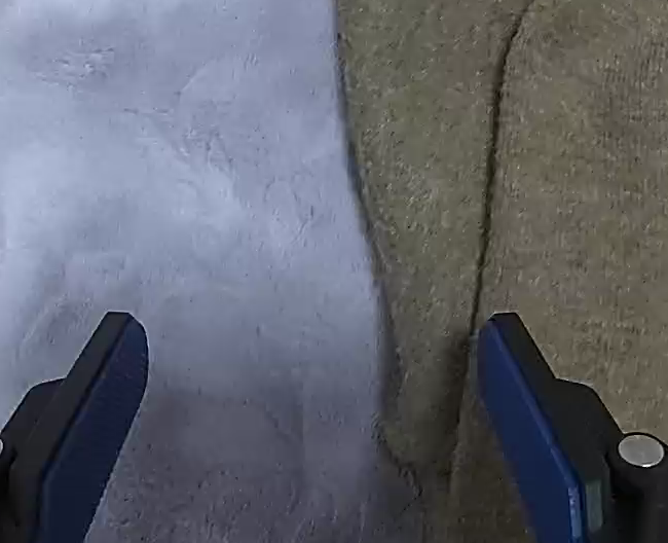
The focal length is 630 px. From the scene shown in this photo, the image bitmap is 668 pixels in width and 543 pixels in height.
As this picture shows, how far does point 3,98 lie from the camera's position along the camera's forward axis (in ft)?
0.52

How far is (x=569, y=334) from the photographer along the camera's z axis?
0.495ft

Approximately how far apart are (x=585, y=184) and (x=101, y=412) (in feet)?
0.41

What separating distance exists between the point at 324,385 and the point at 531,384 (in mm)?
70

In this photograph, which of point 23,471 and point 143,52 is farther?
point 143,52

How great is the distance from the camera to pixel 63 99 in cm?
16.0

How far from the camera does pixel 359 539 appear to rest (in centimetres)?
15.6

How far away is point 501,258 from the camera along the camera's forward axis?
5.90 inches

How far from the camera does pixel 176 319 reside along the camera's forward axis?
0.518 feet

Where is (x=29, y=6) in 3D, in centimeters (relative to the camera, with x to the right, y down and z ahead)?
(-9.0, -7.5, 16.0)

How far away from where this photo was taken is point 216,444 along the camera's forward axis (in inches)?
6.12

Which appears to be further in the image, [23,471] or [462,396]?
[462,396]

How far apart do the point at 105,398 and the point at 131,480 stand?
6.6 centimetres

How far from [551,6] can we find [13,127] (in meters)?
0.15

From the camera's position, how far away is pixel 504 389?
106 millimetres

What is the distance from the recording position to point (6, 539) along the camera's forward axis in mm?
67

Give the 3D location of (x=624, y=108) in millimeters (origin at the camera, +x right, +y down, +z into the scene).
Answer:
(80, -41, 156)

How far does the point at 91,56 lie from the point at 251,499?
12.6 centimetres

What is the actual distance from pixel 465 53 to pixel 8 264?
134 millimetres

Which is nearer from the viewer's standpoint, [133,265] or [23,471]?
[23,471]

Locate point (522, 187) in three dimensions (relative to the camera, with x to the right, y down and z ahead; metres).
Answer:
(0.046, -0.019, 0.151)
